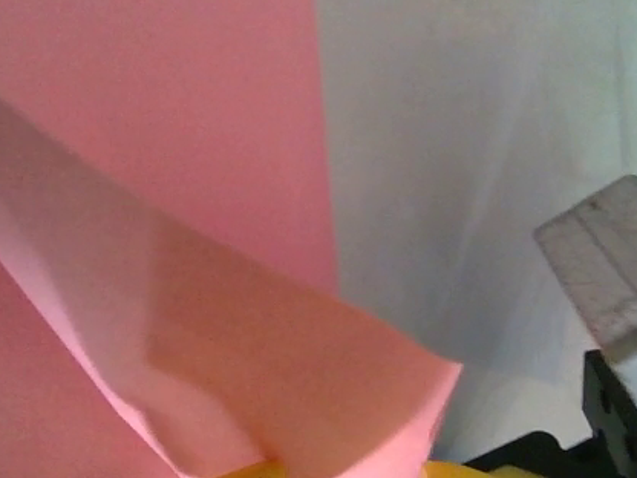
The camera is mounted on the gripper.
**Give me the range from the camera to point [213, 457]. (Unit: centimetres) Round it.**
10

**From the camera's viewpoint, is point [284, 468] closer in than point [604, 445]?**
Yes

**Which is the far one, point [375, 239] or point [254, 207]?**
point [375, 239]

